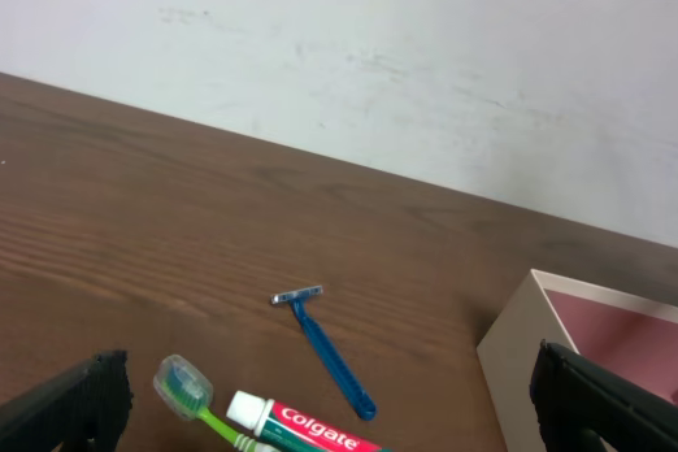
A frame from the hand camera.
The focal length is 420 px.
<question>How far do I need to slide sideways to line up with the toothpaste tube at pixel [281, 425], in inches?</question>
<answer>My estimate is 0.9 in left.</answer>
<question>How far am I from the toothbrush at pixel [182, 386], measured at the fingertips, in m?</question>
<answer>0.182 m from the fingertips.</answer>
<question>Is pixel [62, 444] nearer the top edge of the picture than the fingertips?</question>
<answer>No.</answer>
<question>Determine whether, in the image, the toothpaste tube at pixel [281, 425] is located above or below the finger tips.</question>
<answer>The toothpaste tube at pixel [281, 425] appears below the finger tips in the image.</answer>
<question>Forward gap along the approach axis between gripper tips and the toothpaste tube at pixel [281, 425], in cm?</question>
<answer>I'd say 9.4 cm.</answer>
